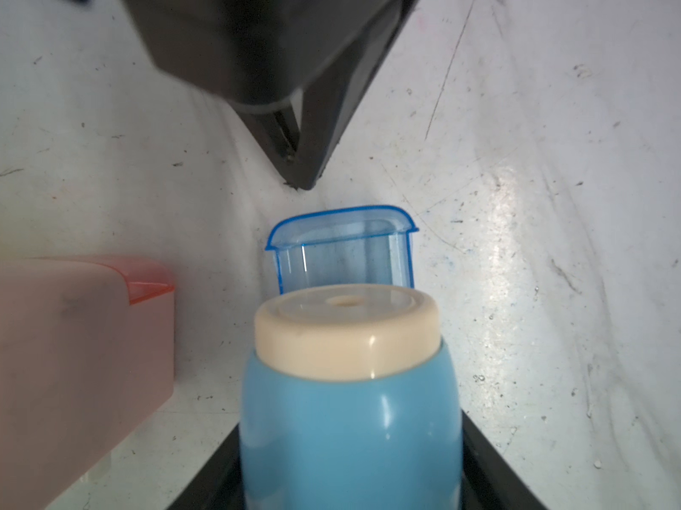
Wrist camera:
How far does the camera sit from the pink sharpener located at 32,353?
3.0 inches.
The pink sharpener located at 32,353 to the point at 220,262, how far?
It's about 2.6 inches.
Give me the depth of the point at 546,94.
Approximately 4.9 inches.
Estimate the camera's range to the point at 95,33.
Somewhere near 4.9 inches.
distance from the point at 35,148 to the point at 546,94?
I'd say 9.1 inches.
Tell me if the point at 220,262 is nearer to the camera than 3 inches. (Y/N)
N
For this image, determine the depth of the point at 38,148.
Close to 5.1 inches.
